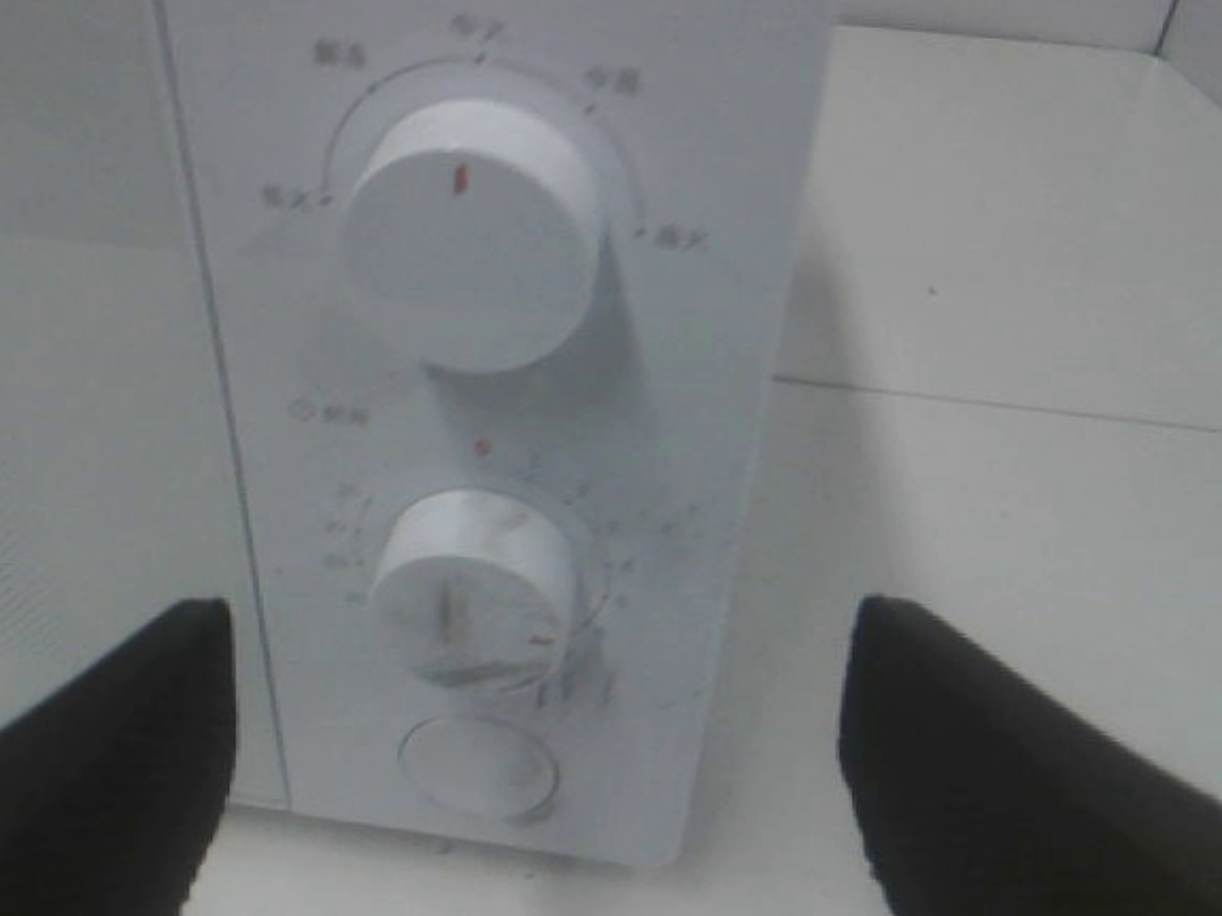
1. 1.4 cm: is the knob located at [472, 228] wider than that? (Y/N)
Y.
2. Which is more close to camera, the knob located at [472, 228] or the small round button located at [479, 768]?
The knob.
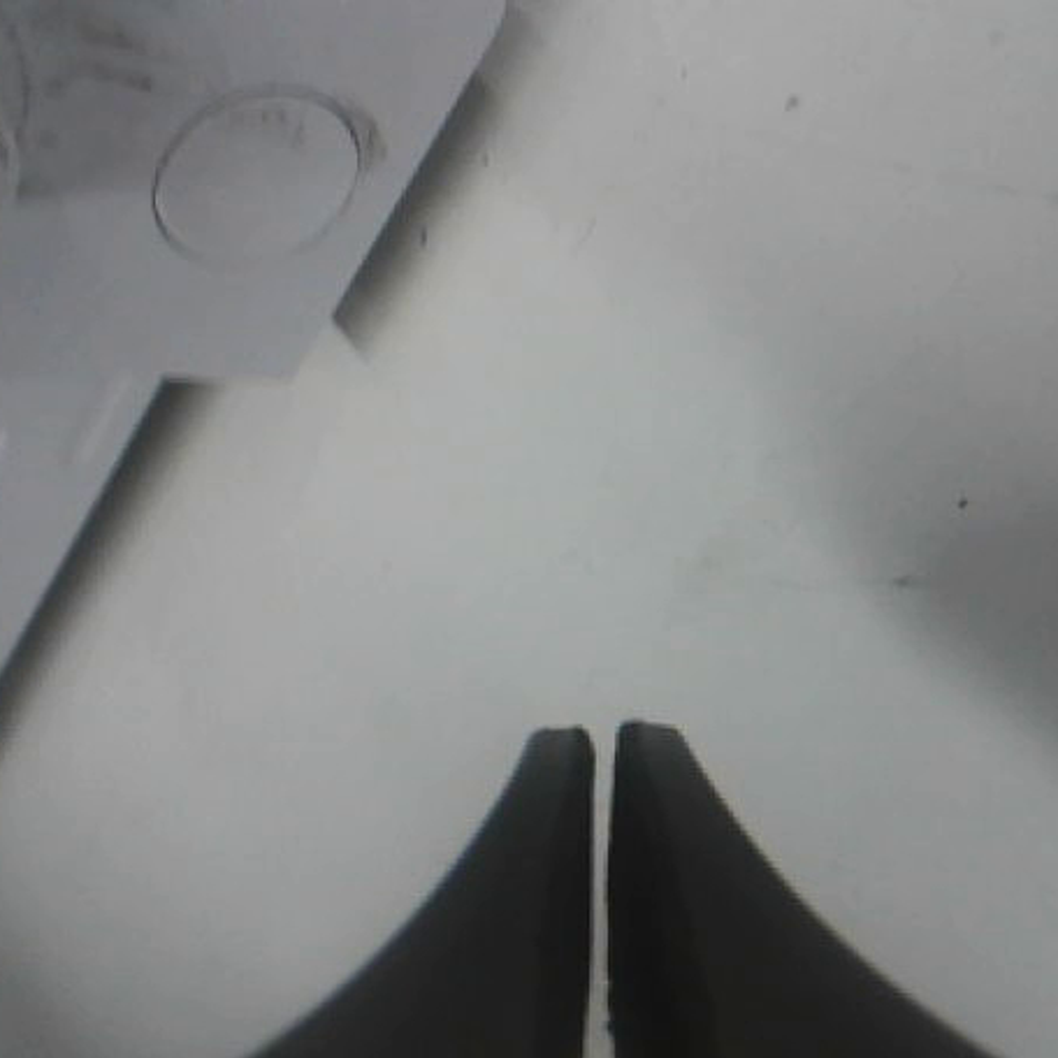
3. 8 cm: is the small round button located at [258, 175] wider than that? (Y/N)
N.
